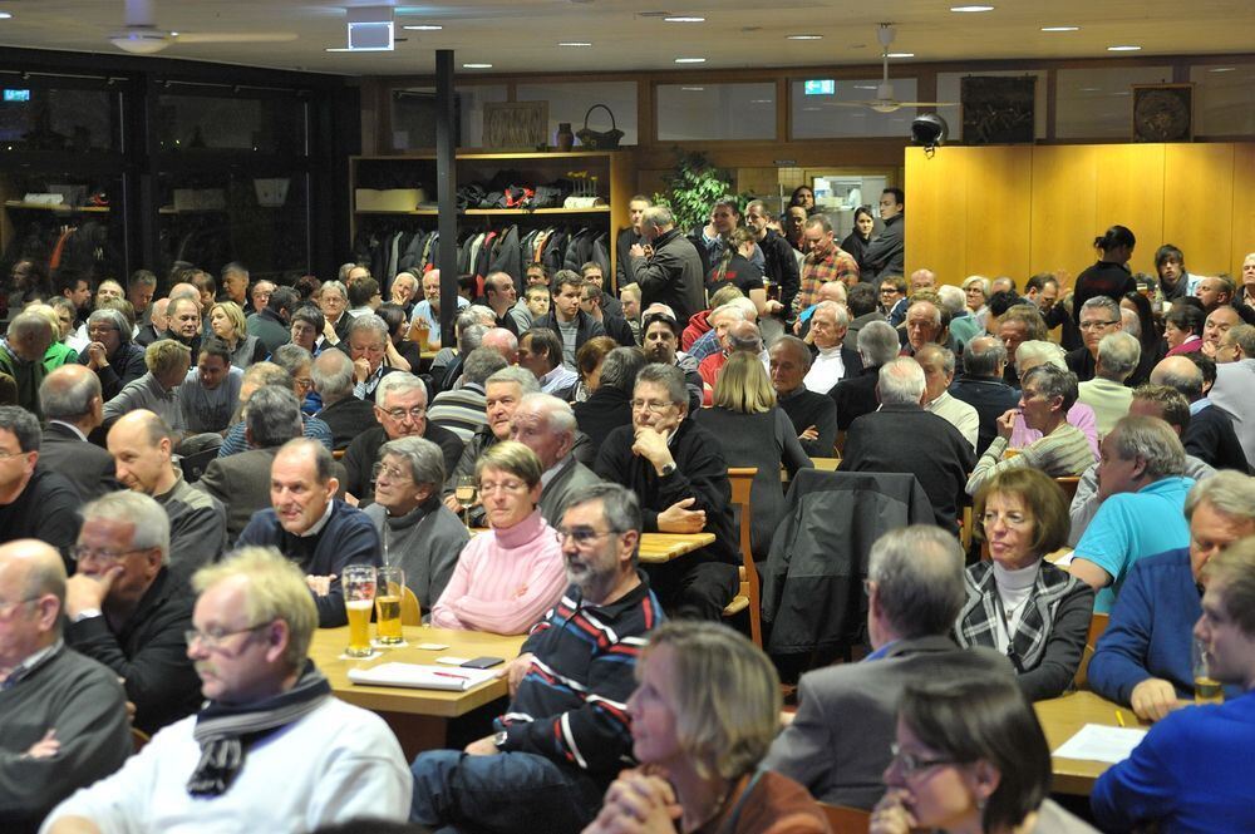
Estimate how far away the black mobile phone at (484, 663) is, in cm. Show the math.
Edge pixels: (461, 663), (505, 663)
Physical size across the view ~ 12.1 cm
Size in pixels = 505 - 461 = 44 px
Focal length ~ 1620 px
Distance from the camera = focal length * physical size / size in pixels = 1620 * 12.1 / 44 = 445.5 cm
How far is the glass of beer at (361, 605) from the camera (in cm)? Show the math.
Edge pixels: (358, 564), (358, 658)
Physical size across the view ~ 26.3 cm
Size in pixels = 658 - 564 = 94 px
Distance from the camera = focal length * physical size / size in pixels = 1620 * 26.3 / 94 = 453.3 cm
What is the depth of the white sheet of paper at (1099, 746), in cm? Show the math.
Edge pixels: (1052, 754), (1146, 731)
Physical size across the view ~ 21.9 cm
Size in pixels = sqrt((1146 - 1052)**2 + (754 - 731)**2) = 97 px
Distance from the camera = focal length * physical size / size in pixels = 1620 * 21.9 / 97 = 365.8 cm
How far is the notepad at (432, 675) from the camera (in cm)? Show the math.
Edge pixels: (350, 669), (494, 679)
Physical size across the view ~ 38.3 cm
Size in pixels = sqrt((494 - 350)**2 + (679 - 669)**2) = 144 px
Distance from the camera = focal length * physical size / size in pixels = 1620 * 38.3 / 144 = 430.9 cm
